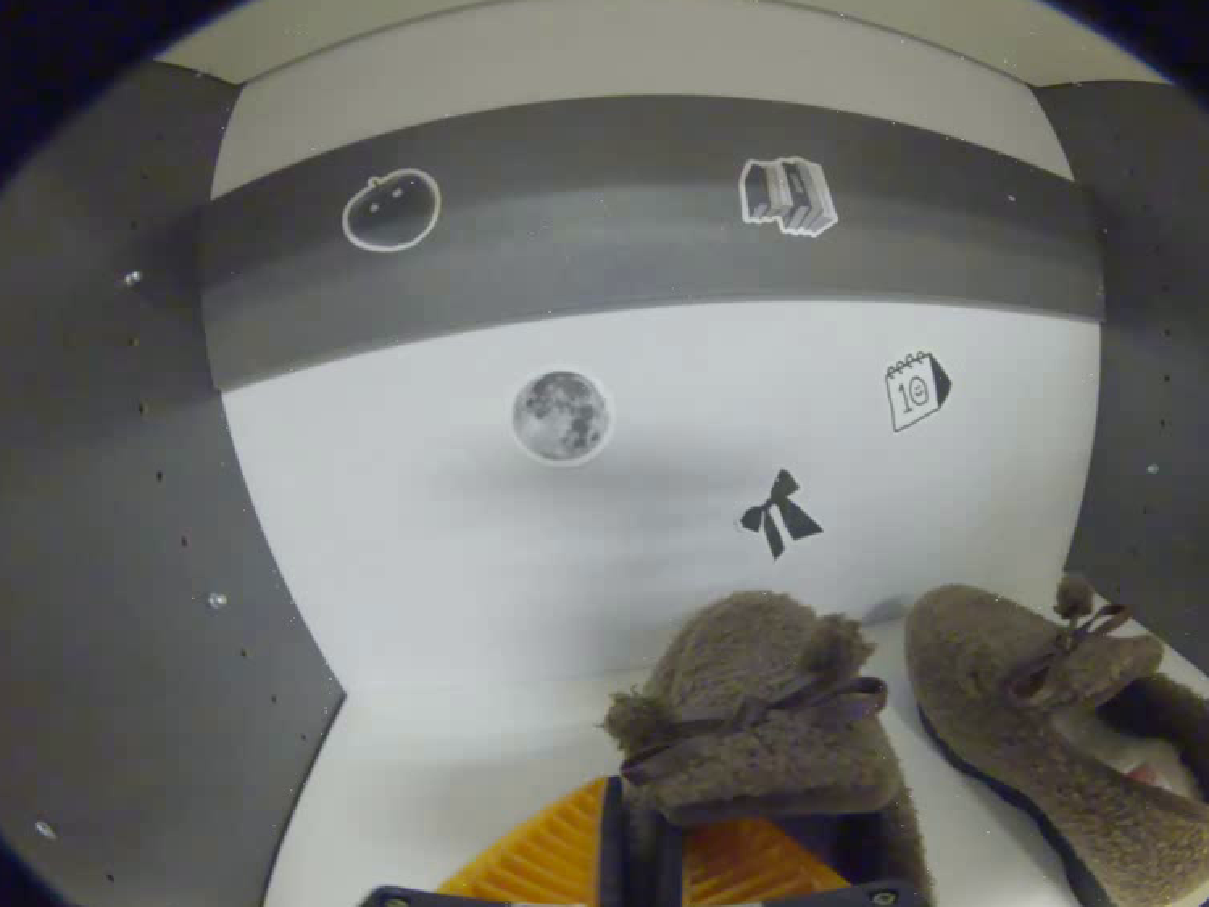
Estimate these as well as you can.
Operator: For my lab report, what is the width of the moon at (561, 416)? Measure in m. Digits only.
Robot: 0.04
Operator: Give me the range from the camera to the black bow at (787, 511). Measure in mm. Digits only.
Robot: 249
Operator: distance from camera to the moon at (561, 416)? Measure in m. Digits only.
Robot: 0.22
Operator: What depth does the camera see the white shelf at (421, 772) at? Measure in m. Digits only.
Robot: 0.21
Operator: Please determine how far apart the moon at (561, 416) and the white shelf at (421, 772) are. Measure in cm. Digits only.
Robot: 21
